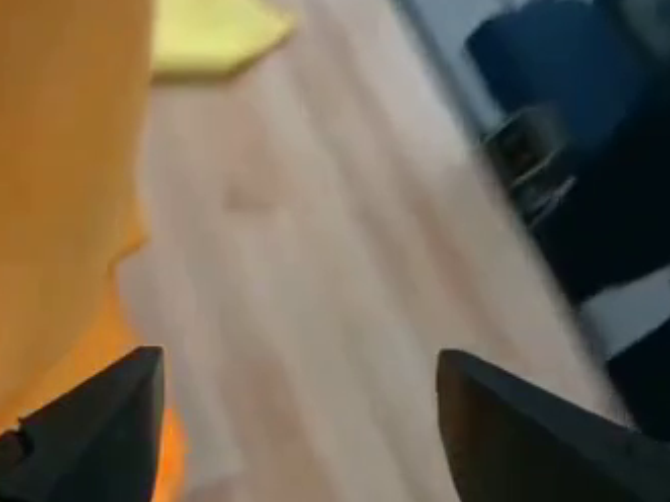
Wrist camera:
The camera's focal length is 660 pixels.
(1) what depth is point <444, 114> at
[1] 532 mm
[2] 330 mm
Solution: [1] 532 mm
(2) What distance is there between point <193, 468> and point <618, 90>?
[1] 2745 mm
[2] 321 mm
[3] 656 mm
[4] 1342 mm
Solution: [4] 1342 mm
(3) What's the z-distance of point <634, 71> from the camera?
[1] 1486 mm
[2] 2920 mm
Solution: [1] 1486 mm
